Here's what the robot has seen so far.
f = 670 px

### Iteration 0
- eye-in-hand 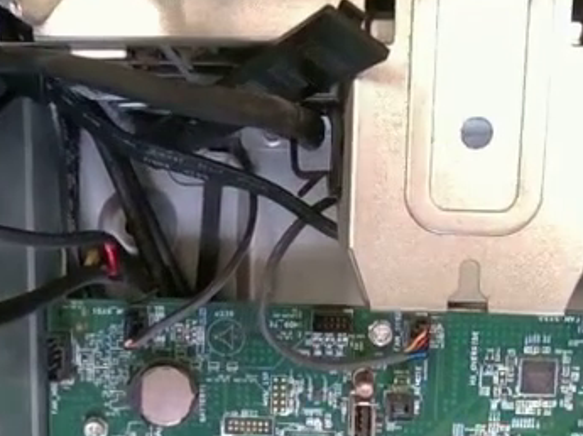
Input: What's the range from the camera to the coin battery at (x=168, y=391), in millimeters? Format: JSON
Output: {"value_mm": 217}

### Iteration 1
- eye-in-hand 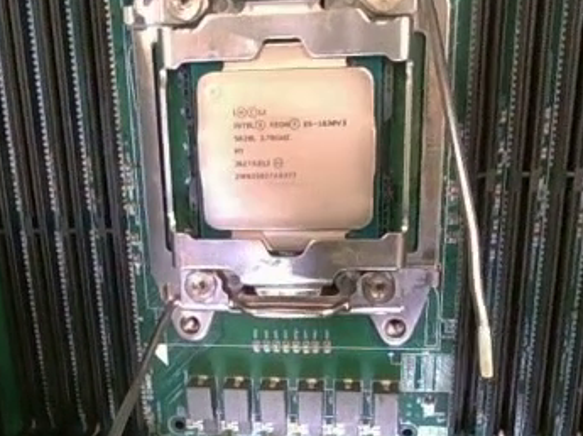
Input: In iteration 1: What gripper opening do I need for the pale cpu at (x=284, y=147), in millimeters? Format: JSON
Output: {"value_mm": 43}
